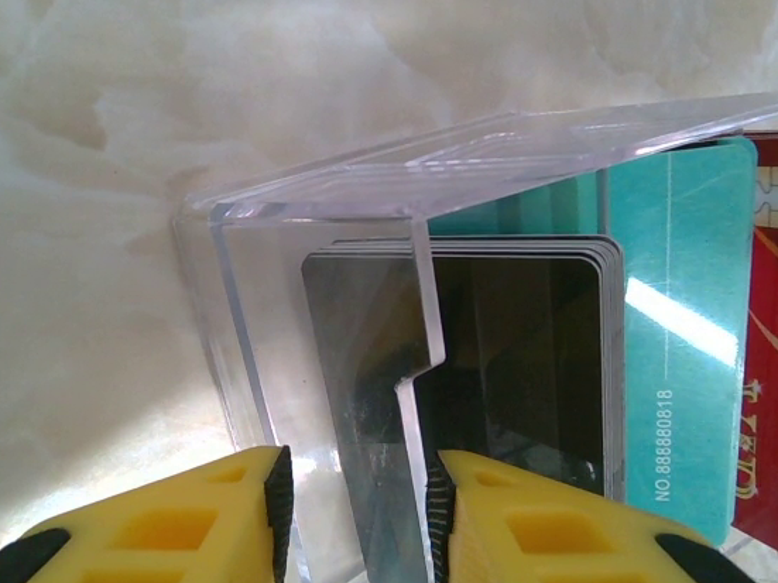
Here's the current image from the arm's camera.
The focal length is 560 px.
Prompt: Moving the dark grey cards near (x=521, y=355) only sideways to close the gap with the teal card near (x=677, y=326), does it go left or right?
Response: Right

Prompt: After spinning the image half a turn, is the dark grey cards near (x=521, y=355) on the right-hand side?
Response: No

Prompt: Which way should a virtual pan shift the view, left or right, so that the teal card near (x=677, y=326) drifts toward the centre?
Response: Right

